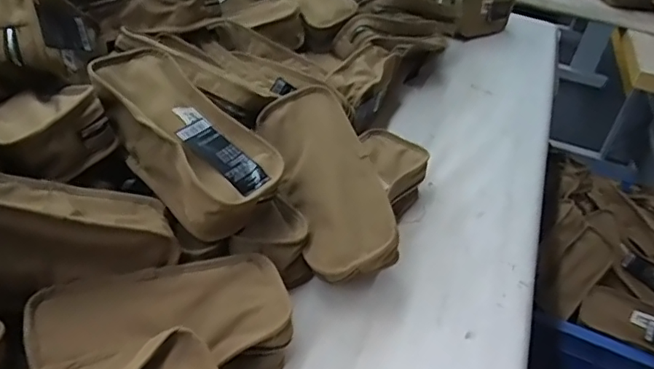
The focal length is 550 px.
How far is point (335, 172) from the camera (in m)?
0.499
